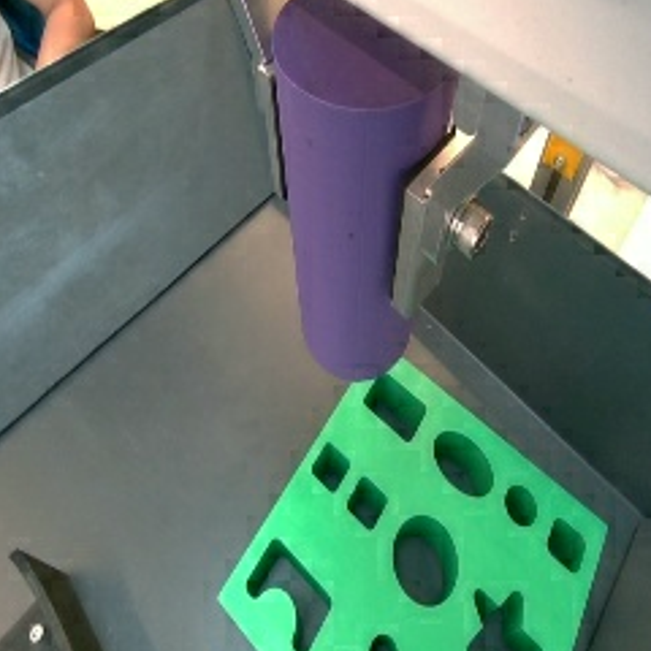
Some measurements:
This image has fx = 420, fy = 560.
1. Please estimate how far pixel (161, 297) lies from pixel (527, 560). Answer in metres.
0.450 metres.
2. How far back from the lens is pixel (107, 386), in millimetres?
479 millimetres.
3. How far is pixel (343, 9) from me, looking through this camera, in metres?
0.113 metres.
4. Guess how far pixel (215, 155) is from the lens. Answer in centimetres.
55.9 centimetres.
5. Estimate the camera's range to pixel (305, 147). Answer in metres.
0.112 metres.
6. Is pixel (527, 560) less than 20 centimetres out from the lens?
No.
